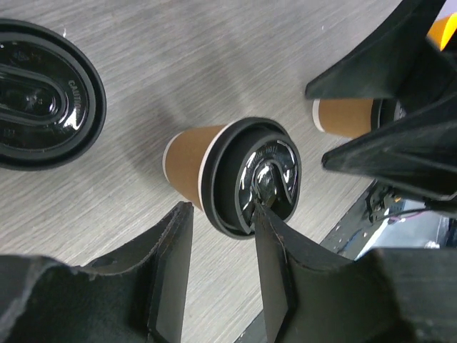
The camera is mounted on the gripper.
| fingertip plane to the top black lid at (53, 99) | 6.1 centimeters |
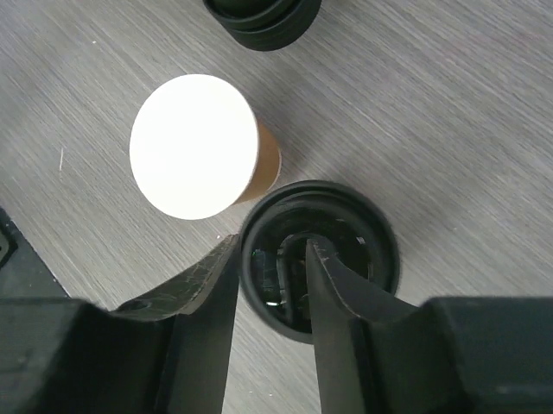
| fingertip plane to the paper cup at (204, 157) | 7.0 centimeters |
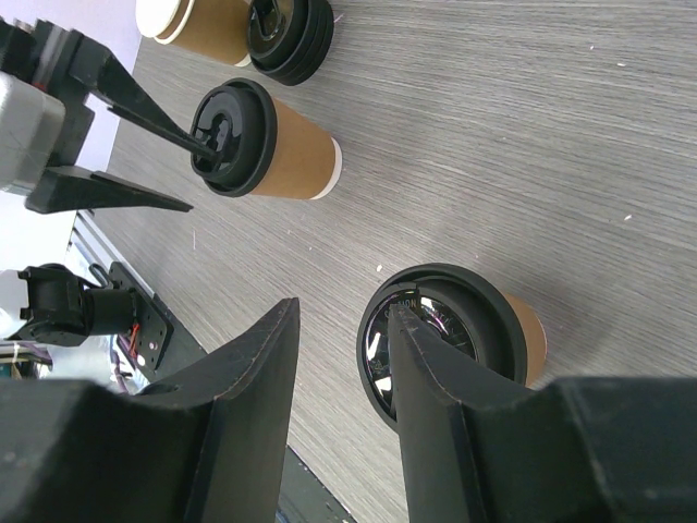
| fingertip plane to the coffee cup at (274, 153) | 17.4 centimeters |
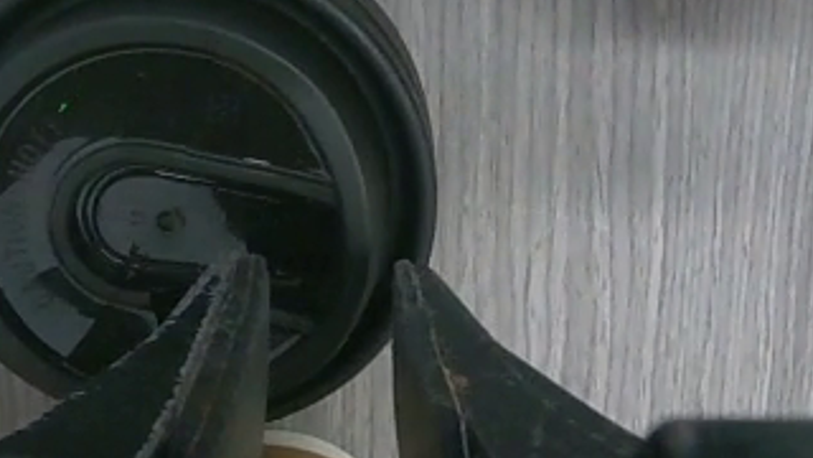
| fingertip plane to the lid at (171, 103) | 2.2 centimeters |
